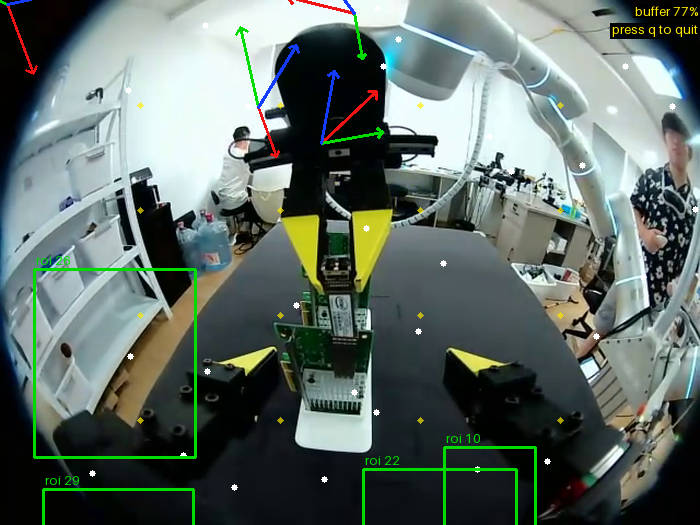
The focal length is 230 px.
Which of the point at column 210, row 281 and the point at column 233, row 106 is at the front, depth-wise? the point at column 210, row 281
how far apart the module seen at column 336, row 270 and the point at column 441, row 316 317 mm
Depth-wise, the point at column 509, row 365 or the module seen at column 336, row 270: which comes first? the point at column 509, row 365
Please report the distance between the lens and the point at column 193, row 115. 1506 mm
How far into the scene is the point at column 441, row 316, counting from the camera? 373 mm
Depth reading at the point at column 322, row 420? 209 mm
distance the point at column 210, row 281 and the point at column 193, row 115 1773 mm
